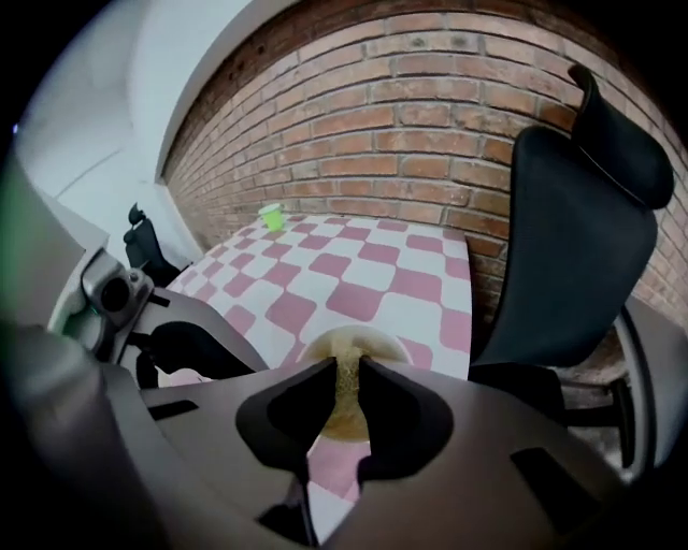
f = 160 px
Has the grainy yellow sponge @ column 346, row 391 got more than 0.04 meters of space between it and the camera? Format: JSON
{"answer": true}

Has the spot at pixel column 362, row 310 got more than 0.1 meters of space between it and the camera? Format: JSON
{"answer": true}

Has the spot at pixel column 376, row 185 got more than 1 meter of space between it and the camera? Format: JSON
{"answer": false}

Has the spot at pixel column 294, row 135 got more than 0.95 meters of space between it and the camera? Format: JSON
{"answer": false}

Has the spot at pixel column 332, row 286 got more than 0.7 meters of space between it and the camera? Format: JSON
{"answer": false}

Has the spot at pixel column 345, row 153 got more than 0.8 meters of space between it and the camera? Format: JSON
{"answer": false}

